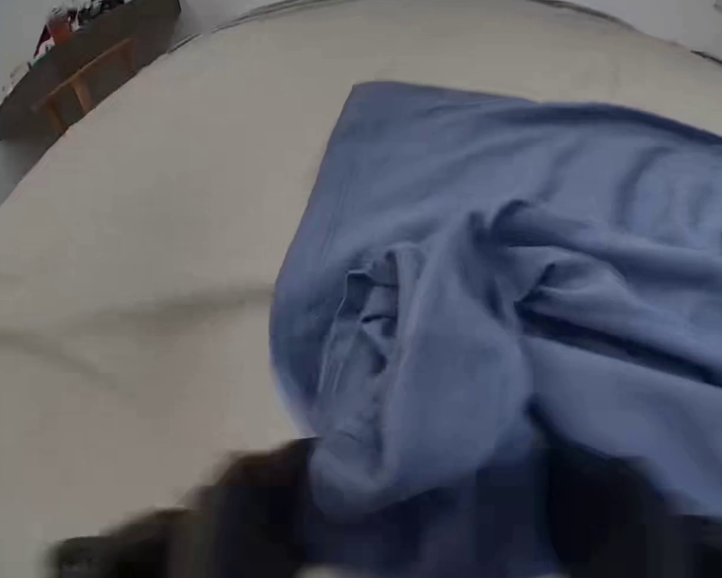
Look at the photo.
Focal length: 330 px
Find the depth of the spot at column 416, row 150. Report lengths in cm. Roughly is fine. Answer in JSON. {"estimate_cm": 23}
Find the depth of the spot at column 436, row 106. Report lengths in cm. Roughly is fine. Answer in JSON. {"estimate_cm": 25}
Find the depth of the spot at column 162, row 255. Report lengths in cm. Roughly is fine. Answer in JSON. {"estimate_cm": 17}
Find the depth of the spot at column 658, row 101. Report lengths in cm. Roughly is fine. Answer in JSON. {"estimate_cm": 20}
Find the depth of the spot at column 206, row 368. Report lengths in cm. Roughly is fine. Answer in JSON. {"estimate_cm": 12}
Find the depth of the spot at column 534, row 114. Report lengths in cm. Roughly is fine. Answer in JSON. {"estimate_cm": 23}
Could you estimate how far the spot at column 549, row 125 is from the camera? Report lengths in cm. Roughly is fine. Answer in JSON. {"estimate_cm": 23}
